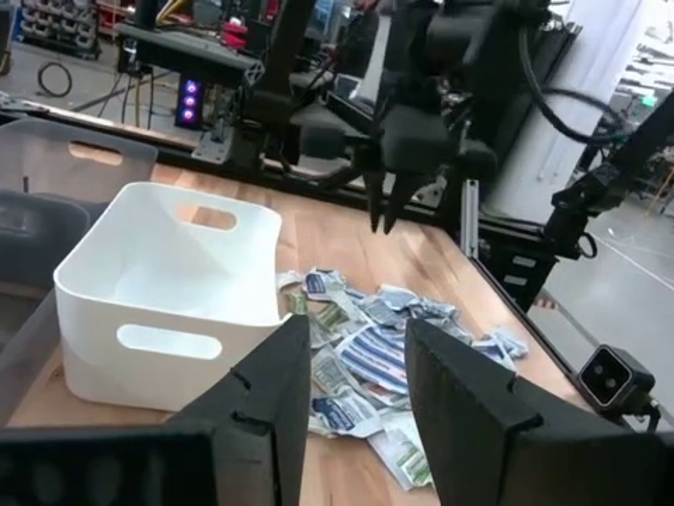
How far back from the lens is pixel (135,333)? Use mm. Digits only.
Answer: 285
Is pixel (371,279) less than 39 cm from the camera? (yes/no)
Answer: no
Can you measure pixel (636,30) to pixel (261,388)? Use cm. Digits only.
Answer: 398.4
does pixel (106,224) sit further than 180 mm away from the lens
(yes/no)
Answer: yes
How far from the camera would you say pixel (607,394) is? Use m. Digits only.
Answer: 0.428
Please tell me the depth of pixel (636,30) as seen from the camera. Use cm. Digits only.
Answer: 313.4
